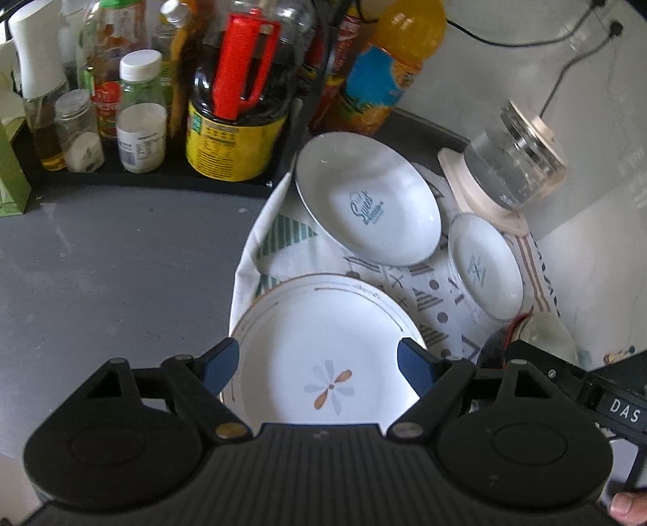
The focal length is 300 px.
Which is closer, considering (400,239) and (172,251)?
(172,251)

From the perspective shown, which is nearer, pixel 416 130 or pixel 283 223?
pixel 283 223

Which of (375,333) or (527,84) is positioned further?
(527,84)

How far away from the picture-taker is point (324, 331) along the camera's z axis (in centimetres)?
28.2

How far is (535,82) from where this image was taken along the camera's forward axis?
0.371 m

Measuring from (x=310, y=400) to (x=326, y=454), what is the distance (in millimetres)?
215

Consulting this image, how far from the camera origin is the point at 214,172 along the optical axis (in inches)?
11.01

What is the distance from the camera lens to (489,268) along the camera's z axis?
43.0cm

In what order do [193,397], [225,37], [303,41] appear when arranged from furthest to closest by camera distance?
1. [303,41]
2. [225,37]
3. [193,397]

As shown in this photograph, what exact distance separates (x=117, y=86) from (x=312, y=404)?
0.358 metres

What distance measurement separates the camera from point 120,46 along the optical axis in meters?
0.172

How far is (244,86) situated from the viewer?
0.710ft

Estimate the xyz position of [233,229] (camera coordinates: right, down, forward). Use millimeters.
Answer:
(-89, -42, 304)

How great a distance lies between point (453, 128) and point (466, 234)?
0.768 feet

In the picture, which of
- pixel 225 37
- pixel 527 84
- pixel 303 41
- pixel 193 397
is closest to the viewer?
pixel 193 397

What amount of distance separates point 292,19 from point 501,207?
427 millimetres

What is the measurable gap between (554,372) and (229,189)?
1.085ft

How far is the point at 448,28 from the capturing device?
12.01 inches

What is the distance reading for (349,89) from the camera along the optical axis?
35.0 cm

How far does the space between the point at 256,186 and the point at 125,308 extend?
0.592ft

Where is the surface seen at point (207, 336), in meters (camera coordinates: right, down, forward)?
(-0.100, 0.059, 0.251)

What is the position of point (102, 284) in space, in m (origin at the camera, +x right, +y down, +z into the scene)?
(-0.203, 0.014, 0.229)

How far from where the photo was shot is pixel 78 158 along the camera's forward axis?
22.5 centimetres
